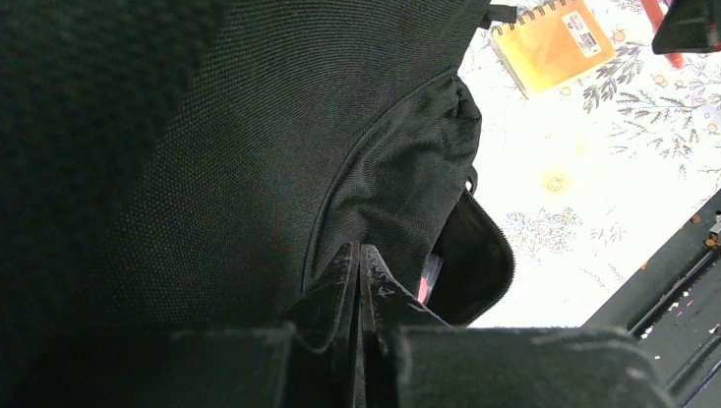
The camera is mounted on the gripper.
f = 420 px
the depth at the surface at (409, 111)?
approximately 22.1 cm

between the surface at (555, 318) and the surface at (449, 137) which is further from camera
the surface at (555, 318)

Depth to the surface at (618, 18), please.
approximately 44.0 cm

